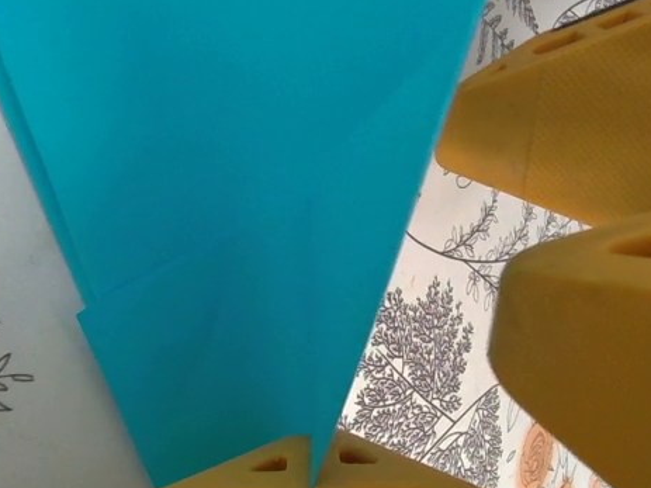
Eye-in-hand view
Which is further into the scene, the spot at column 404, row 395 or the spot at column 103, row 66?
spot at column 404, row 395
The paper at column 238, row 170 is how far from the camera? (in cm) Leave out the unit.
7.9
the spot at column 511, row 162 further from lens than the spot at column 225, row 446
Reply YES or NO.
YES
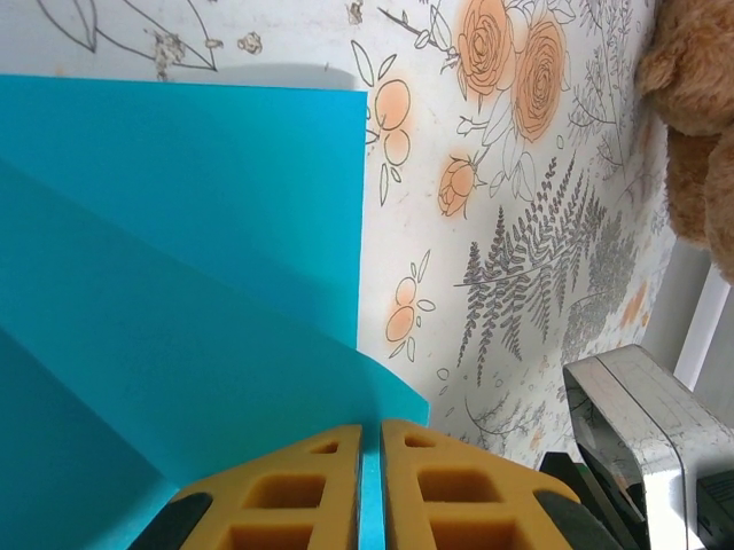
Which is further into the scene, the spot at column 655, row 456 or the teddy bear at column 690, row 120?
teddy bear at column 690, row 120
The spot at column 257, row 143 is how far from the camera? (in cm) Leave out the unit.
7.6
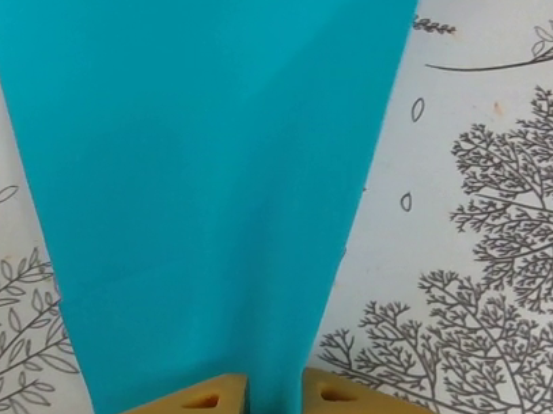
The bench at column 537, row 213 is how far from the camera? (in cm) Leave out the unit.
10.7
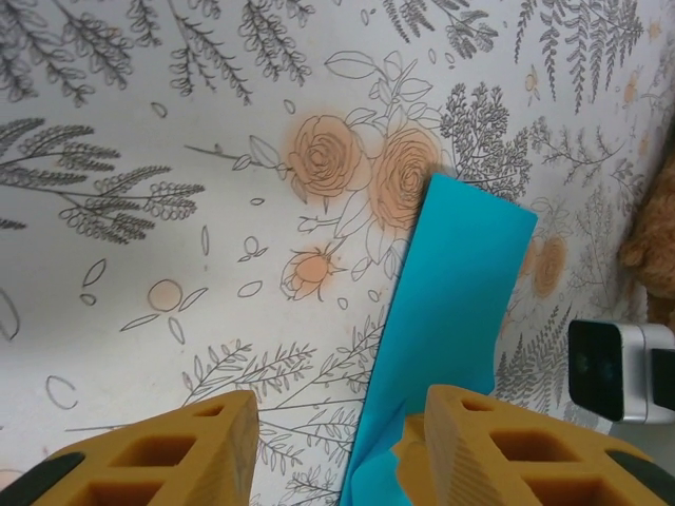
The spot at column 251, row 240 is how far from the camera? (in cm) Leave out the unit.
12.7
